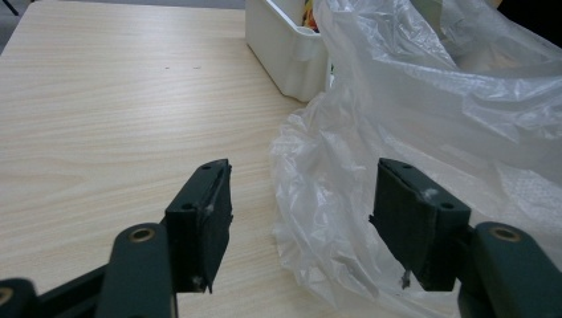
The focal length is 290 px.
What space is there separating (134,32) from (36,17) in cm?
11.2

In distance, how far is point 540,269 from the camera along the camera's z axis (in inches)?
2.09

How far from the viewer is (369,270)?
0.155 metres

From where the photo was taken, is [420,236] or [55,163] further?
[55,163]

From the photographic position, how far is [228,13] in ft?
1.583

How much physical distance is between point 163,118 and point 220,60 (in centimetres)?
13.5

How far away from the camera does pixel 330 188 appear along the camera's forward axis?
0.193 m

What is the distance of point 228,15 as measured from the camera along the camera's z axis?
47.9 centimetres

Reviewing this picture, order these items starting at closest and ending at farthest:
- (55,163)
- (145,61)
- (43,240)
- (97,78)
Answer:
(43,240)
(55,163)
(97,78)
(145,61)

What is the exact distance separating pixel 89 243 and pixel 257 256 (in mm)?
100

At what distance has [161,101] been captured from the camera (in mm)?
275

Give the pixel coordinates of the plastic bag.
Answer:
(424,119)

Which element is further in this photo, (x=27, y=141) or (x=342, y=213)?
(x=27, y=141)

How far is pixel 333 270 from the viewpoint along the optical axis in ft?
0.499

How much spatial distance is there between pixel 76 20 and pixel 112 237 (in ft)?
1.107

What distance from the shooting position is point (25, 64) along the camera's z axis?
0.915ft

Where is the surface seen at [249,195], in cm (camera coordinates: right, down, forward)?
(-2.2, 2.8, 21.4)

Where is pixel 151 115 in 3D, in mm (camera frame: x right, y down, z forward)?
(-115, -38, 258)
